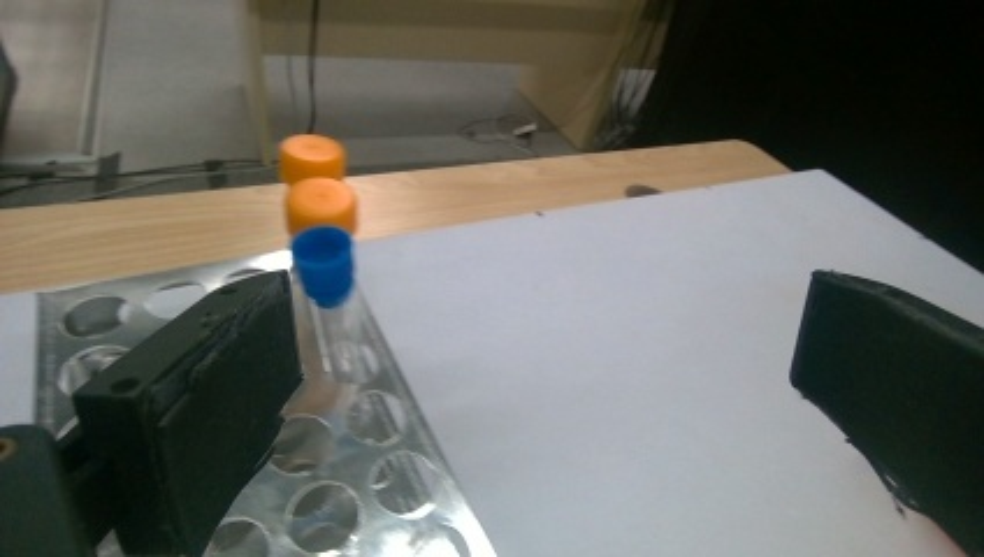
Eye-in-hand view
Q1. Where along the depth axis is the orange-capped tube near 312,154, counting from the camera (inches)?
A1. ~6.6 inches.

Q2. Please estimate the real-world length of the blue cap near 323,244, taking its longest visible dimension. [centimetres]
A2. ~2.2 centimetres.

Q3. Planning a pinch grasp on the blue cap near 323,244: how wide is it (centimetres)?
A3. ~1.4 centimetres.

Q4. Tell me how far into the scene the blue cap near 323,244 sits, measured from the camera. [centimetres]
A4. ~14.2 centimetres.

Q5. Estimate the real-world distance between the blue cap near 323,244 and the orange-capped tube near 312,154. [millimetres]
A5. ~42 millimetres.

